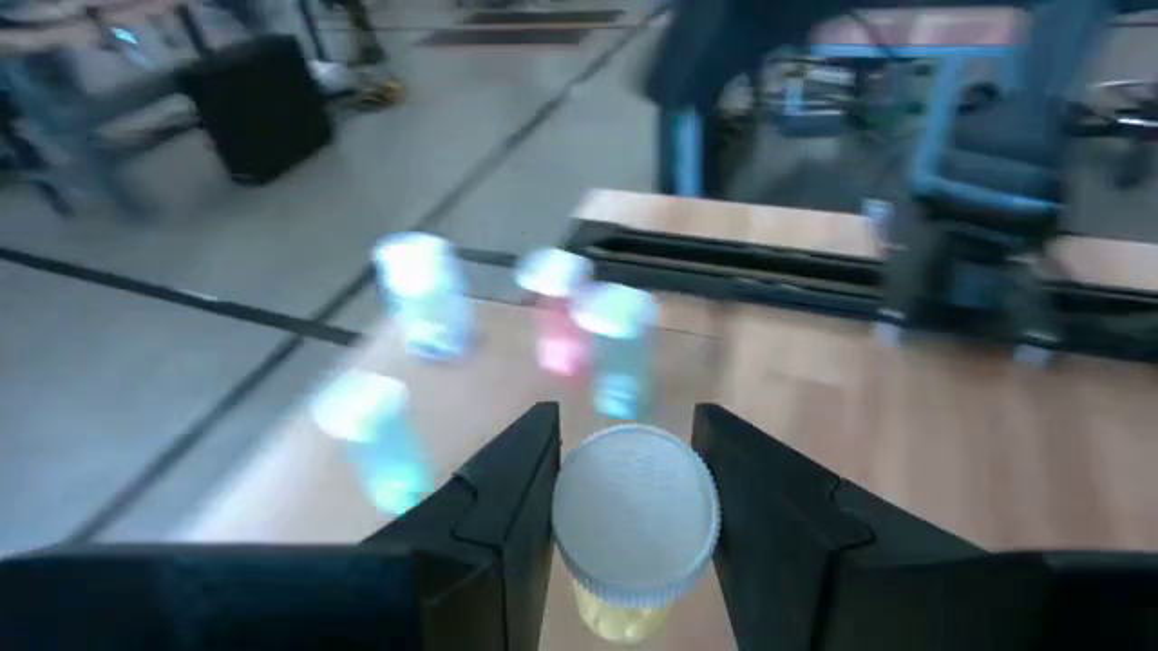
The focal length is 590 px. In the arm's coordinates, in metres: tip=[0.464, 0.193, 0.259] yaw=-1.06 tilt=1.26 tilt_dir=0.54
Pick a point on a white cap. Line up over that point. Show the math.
White cap: pixel (634, 507)
Spot straight below the gripper: below the picture
Error right in the picture ≈ -0.002 m
Error up in the picture ≈ -0.022 m (measured in the arm's xy plane; from this camera angle, the point appears above the landing spot)
Picture right, in the arm's axes = (cos(yaw), sin(yaw)) = (cos(-1.06), sin(-1.06)) = (0.489, -0.872)
Picture up, in the arm's axes = (-sin(yaw), cos(yaw)) = (0.872, 0.489)
Move = error right × picture right + error up × picture up = -0.002 × (0.489, -0.872) + (-0.022) × (0.872, 0.489) = (-0.020, -0.009) m
Target = tip + move = (0.464, 0.193) + (-0.020, -0.009) = (0.444, 0.184) m
Distance to move = √((-0.020)² + (-0.009)²) = 0.022 m
Lined up before moving (within 0.02 m)? 0.022 ≥ 0.02, so no
